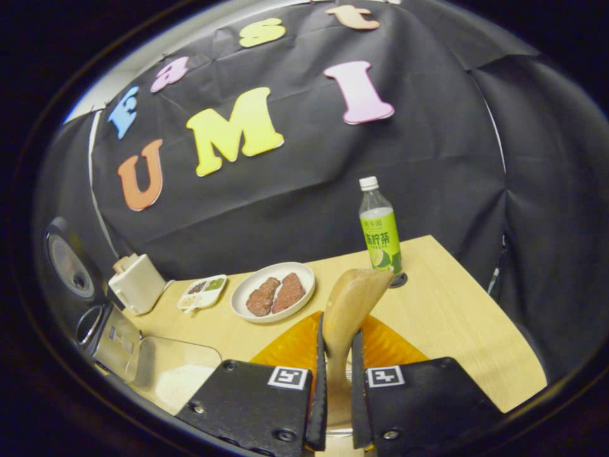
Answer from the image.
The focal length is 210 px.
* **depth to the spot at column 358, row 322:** 3.9 inches
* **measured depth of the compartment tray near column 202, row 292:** 21.1 inches
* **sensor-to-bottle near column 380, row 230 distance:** 13.0 inches
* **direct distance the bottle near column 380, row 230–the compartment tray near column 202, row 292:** 21.0 inches
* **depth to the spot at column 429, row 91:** 17.1 inches
